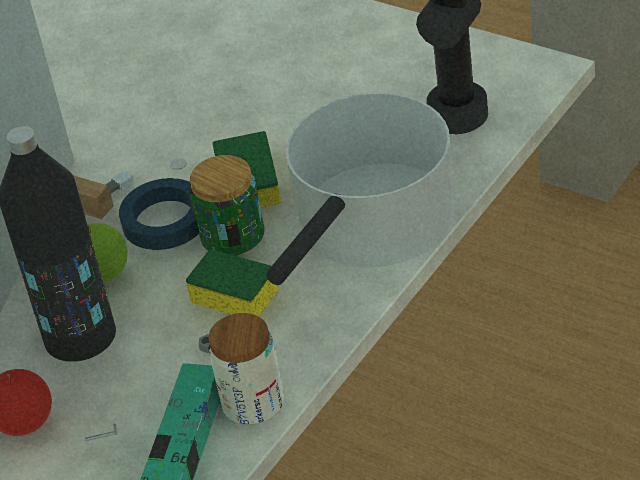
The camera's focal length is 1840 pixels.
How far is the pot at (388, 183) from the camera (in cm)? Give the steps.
Real span ~ 19.4 cm
Edges: (293, 190), (452, 180)
Apparent span = sqrt((452 - 293)**2 + (190 - 180)**2) = 159 px
Depth = focal length * real span / apparent span = 1840 * 19.4 / 159 = 224.5 cm
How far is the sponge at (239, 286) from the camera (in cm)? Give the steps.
Real span ~ 10.4 cm
Edges: (190, 273), (273, 296)
Apparent span = sqrt((273 - 190)**2 + (296 - 273)**2) = 86 px
Depth = focal length * real span / apparent span = 1840 * 10.4 / 86 = 222.5 cm
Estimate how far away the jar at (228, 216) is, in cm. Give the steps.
Real span ~ 12.3 cm
Edges: (216, 156), (236, 254)
Apparent span = sqrt((236 - 216)**2 + (254 - 156)**2) = 100 px
Depth = focal length * real span / apparent span = 1840 * 12.3 / 100 = 226.3 cm
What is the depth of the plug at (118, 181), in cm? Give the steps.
Real span ~ 3.3 cm
Edges: (109, 188), (130, 175)
Apparent span = sqrt((130 - 109)**2 + (188 - 175)**2) = 25 px
Depth = focal length * real span / apparent span = 1840 * 3.3 / 25 = 242.9 cm
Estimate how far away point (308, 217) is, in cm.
223.1
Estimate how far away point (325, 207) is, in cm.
214.4
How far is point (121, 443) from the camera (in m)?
2.071
